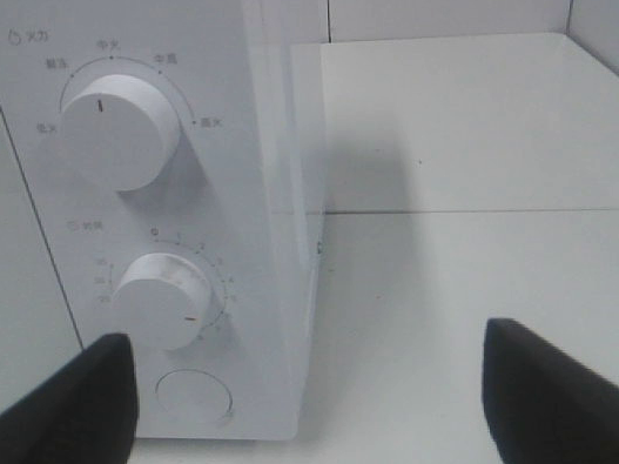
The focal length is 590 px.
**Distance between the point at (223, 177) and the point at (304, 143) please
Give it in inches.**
5.2 inches

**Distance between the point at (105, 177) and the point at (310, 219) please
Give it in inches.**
7.1 inches

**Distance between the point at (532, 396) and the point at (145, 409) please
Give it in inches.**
8.7 inches

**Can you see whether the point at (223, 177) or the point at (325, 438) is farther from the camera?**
the point at (325, 438)

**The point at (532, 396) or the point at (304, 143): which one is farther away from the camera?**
the point at (304, 143)

